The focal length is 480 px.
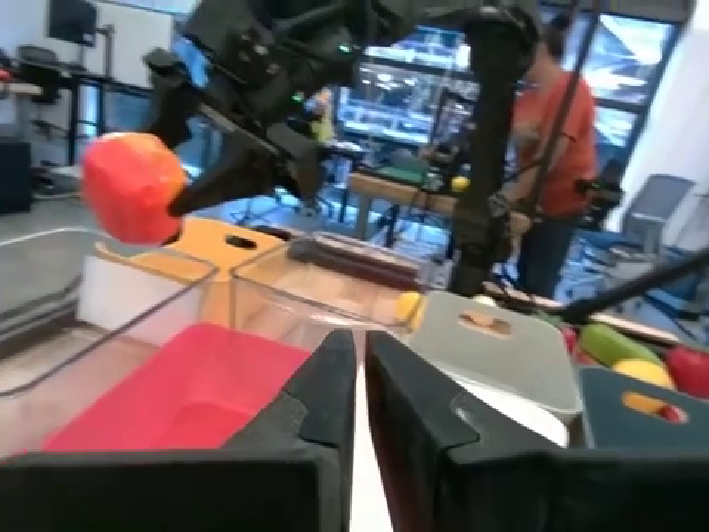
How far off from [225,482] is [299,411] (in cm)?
3.3

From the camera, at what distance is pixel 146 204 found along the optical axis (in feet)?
1.027

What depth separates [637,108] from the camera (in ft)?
12.452

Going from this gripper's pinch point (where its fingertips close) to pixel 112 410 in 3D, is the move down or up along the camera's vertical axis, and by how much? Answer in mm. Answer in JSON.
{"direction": "down", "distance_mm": 66}

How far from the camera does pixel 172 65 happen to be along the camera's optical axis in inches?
14.49

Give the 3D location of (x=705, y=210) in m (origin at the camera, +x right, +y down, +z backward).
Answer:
(2.627, -0.417, -3.803)

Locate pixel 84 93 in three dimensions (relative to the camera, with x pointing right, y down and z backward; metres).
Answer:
(-2.214, -1.415, -3.743)

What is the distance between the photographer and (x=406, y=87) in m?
3.619

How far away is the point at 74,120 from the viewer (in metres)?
3.788

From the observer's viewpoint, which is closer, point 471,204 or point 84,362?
point 84,362

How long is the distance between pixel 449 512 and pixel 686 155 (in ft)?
14.736

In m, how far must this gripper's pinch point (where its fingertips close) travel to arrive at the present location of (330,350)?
0.019

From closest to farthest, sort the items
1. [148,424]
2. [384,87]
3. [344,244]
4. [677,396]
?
[148,424] → [677,396] → [344,244] → [384,87]

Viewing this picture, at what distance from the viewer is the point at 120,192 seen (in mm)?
306

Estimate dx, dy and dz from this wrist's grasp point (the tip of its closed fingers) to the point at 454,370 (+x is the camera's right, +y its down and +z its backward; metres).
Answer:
(0.106, 0.093, -0.419)

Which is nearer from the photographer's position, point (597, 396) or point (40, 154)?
point (597, 396)

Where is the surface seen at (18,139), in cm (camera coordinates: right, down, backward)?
(-227.5, -85.8, -304.1)

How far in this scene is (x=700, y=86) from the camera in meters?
3.627

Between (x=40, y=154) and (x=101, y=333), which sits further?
(x=40, y=154)

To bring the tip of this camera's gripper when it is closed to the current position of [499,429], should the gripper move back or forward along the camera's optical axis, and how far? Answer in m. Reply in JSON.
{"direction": "back", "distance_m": 0.046}

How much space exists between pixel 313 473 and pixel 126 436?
0.310 metres

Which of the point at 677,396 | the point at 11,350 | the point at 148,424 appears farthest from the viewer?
the point at 677,396

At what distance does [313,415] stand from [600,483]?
38mm

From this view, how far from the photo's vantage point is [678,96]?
367.5 centimetres

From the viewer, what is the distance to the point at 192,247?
0.605m

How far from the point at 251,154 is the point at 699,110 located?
4.329 meters

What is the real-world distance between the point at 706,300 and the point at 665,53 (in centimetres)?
182.8
